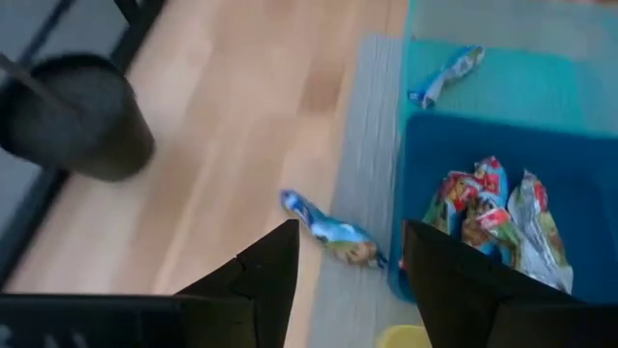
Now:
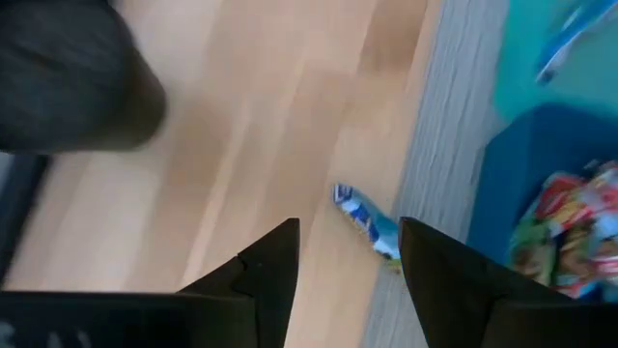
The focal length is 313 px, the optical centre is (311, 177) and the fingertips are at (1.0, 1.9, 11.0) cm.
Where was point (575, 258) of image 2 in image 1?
[472, 227]
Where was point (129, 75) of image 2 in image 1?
[128, 112]
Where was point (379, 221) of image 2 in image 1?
[315, 213]
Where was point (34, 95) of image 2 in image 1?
[58, 127]
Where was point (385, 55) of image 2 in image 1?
[316, 101]
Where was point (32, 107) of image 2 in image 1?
[55, 137]
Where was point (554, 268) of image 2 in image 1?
[458, 235]
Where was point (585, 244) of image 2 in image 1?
[477, 216]
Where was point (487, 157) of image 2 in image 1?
[397, 163]
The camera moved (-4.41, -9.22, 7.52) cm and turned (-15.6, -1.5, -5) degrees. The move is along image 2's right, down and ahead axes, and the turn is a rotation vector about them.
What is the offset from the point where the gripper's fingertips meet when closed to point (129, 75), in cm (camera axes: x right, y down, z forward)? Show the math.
In image 1: (128, 112)
Lens distortion: small
Without the rotation = (128, 112) rotated by (15.6, 1.5, 5) degrees = (131, -1)
Shift in y = -1 - 75 = -76 px
Pixels from centre = -1 - 177 = -178 px
Depth = (focal length * move down - pixels from centre * move ahead) / shift = (313 * (-9.22) - (-178) * 7.52) / (-76) = (-2885.86 - (-1338.56)) / (-76) = -1547.3 / (-76) = 20.4 cm
Right of the camera = (x - centre x) * depth / focal length = (129 - 311) * 20.4 / 313 = -11.9 cm
Down from the camera = (y - centre y) * depth / focal length = (75 - 177) * 20.4 / 313 = -6.6 cm
From the fingertips = (right, down, depth) - fingertips = (-11.9, -6.6, 20.4) - (1.0, 1.9, 11.0) = (-12.9, -8.5, 9.4) cm
Between the fingers? no
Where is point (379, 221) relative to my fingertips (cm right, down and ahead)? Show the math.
In image 1: (315, 213)
Lens distortion: small
Without the rotation = (315, 213) rotated by (15.6, 1.5, 5) degrees = (324, 128)
Shift in y = 128 - 221 = -93 px
Pixels from centre = 128 - 177 = -49 px
Depth = (focal length * move down - pixels from centre * move ahead) / shift = (313 * (-9.22) - (-49) * 7.52) / (-93) = (-2885.86 - (-368.48)) / (-93) = -2517.38 / (-93) = 27.1 cm
Right of the camera = (x - centre x) * depth / focal length = (379 - 311) * 27.1 / 313 = 5.9 cm
Down from the camera = (y - centre y) * depth / focal length = (221 - 177) * 27.1 / 313 = 3.8 cm
From the fingertips = (right, down, depth) - fingertips = (5.9, 3.8, 27.1) - (1.0, 1.9, 11.0) = (4.9, 1.9, 16.1) cm
Between the fingers? no
